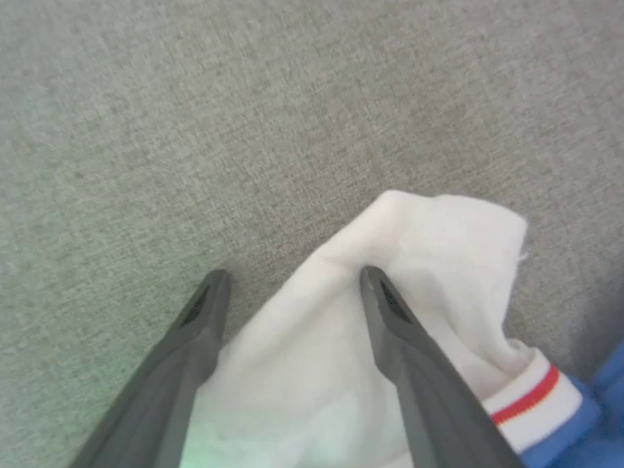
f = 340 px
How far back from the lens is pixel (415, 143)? 0.102m
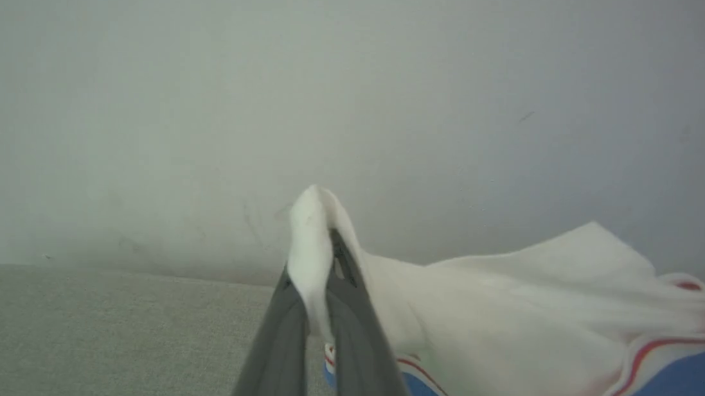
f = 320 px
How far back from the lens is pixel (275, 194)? 0.333m
